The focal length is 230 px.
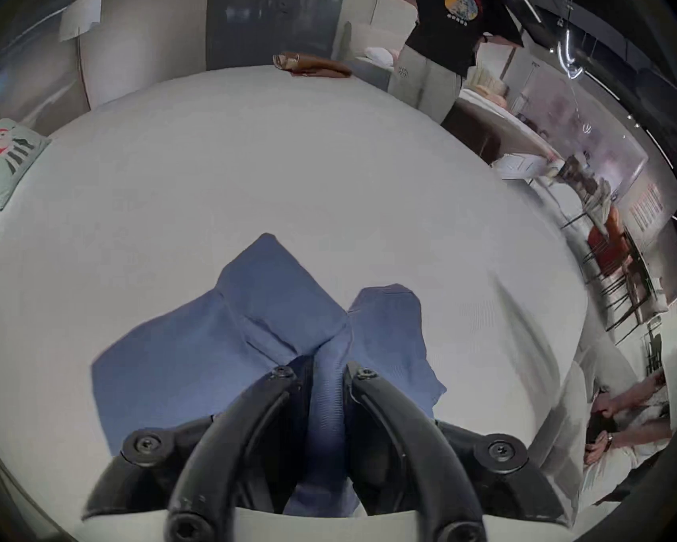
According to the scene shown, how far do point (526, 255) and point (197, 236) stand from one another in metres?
0.495

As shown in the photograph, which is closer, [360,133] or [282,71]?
[360,133]

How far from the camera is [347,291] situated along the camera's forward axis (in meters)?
0.204

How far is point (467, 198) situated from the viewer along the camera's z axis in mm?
351

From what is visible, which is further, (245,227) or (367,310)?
(245,227)

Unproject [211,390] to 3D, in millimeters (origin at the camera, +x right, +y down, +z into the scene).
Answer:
(-86, 84, 126)

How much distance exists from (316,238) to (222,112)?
0.405 metres

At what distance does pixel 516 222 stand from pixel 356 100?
0.537m

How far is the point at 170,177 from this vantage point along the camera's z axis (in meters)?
0.237

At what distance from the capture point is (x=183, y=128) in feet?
1.027

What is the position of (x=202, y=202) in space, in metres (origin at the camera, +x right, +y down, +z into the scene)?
(-0.158, -0.079, 0.224)

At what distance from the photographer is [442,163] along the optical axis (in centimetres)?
41.0

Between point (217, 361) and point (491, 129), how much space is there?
5.692 feet

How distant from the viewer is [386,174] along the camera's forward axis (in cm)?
32.4

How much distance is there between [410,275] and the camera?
0.230m

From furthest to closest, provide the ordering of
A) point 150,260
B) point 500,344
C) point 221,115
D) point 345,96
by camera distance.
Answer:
point 345,96
point 221,115
point 500,344
point 150,260

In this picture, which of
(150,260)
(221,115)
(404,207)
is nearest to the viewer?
(150,260)

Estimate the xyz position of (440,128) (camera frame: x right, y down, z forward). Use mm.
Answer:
(325, -440, 570)

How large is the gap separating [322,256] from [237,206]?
115mm

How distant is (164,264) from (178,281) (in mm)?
28

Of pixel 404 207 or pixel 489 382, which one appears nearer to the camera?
pixel 489 382

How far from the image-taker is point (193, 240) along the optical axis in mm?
197

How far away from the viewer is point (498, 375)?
189 mm
